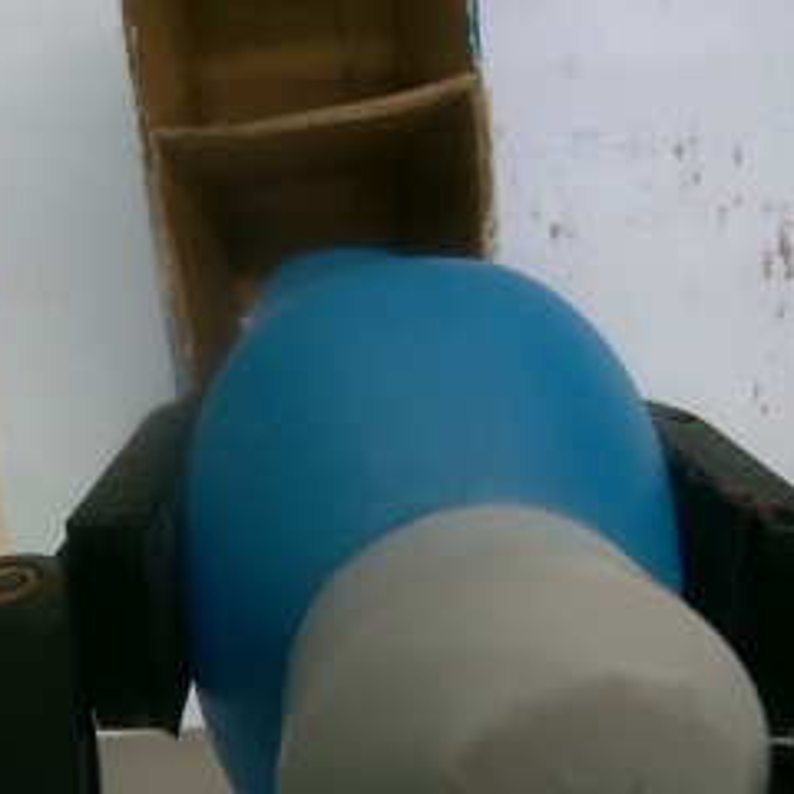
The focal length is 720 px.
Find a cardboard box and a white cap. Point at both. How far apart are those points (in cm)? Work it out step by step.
Cardboard box: at (309, 77), depth ≈ 36.0 cm
White cap: at (504, 669), depth ≈ 4.9 cm
Difference in the image plane ≈ 18.2 cm
Depth difference = 36.0 − 4.9 = 31.1 cm
Distance = √(difference in the image plane² + depth difference²) = √(18.2² + 31.1²) = 36.0 cm
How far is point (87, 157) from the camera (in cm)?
37.1
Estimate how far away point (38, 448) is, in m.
0.398
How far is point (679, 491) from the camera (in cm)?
8.8
